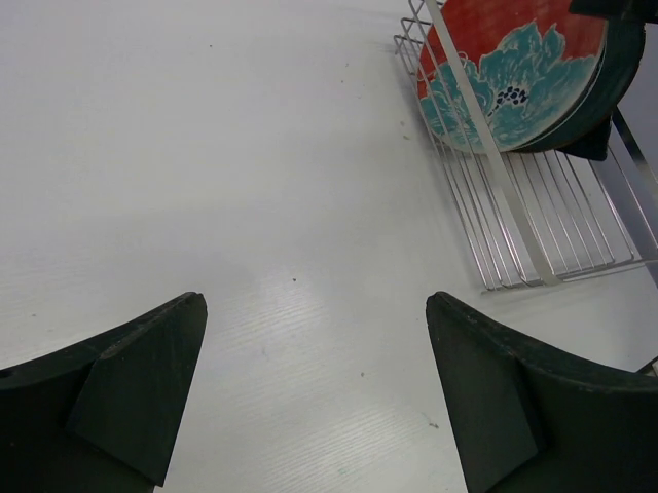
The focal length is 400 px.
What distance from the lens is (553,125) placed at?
42.8cm

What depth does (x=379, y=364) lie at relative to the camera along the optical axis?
1.263ft

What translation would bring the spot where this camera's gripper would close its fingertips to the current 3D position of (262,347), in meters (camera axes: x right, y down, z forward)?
(-0.053, 0.065, 0.192)

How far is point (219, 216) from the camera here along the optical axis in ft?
1.200

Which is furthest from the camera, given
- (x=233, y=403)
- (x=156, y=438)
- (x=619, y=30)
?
(x=619, y=30)

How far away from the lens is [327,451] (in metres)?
0.334

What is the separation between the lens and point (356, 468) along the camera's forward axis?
1.114 ft

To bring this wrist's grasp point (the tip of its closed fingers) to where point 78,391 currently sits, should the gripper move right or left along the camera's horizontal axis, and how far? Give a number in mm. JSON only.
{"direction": "left", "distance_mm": 43}

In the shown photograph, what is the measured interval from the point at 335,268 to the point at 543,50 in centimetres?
31.8

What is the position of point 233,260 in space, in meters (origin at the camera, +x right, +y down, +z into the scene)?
(-0.087, 0.007, 0.357)

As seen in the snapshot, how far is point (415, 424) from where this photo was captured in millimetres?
379

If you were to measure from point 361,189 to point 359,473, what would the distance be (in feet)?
0.926

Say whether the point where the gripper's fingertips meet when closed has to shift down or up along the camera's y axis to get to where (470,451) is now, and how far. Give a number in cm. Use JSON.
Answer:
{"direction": "down", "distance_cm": 3.7}

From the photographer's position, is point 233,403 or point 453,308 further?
point 233,403

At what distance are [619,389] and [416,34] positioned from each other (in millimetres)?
666

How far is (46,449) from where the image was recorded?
0.224 feet

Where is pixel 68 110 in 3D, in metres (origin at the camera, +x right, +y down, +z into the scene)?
(-0.223, -0.120, 0.337)

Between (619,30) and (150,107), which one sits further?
(619,30)

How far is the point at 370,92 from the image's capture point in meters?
0.516

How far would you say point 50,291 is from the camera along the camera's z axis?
288 millimetres

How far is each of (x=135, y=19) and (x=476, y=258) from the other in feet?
1.498

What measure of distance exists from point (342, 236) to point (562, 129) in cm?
27.5

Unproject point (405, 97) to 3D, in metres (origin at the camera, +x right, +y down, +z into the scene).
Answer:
(0.100, -0.211, 0.544)

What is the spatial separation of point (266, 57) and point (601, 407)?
19.18 inches

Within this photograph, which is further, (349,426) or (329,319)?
(329,319)

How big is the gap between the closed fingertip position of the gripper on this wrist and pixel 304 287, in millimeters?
231

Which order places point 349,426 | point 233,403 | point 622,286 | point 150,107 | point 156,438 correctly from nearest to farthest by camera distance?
point 156,438 → point 233,403 → point 349,426 → point 150,107 → point 622,286
